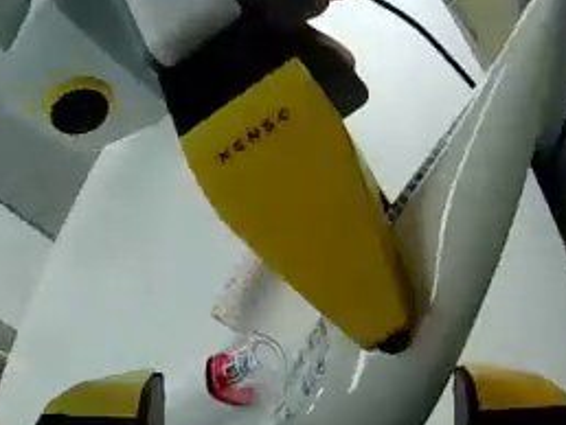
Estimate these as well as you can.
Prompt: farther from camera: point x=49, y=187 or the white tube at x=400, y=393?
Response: Point x=49, y=187

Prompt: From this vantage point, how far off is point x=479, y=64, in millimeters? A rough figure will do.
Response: 357 mm

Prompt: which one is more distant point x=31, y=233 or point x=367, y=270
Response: Point x=31, y=233

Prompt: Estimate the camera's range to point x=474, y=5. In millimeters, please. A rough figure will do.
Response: 1713 mm

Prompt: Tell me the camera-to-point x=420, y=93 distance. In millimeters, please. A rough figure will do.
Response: 399 mm

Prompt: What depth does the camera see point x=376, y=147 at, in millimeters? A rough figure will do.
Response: 404 mm

